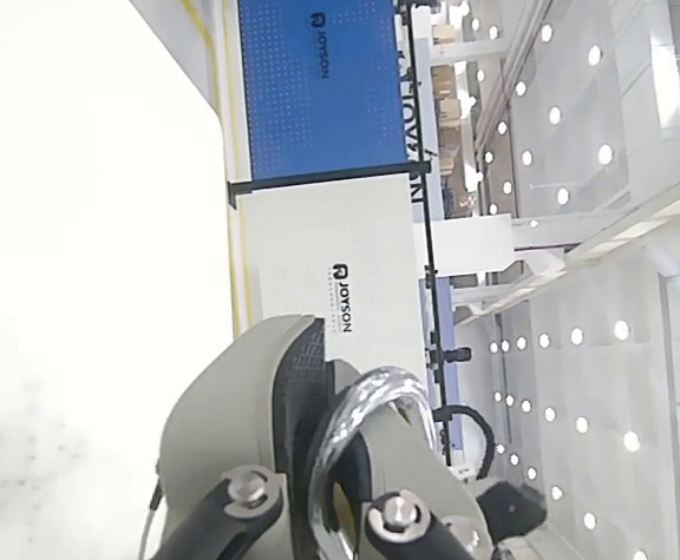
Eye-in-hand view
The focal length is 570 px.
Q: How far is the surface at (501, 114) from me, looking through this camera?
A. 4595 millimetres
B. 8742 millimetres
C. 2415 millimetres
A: B.
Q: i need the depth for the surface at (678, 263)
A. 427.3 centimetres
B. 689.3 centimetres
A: B.
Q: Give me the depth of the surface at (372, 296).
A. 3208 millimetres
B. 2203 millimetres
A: A.
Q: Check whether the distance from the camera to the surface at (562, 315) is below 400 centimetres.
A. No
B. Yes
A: A.
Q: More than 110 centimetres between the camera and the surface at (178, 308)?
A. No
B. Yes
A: A.
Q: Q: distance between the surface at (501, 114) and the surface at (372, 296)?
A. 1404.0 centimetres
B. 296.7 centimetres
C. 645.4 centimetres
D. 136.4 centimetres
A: C.
